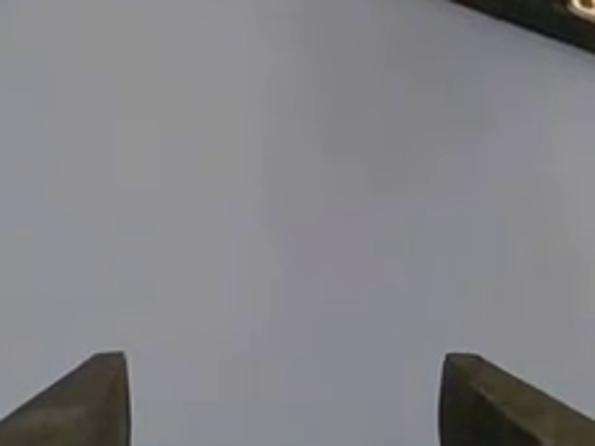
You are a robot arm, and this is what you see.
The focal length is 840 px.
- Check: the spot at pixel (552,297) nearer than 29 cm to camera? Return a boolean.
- False
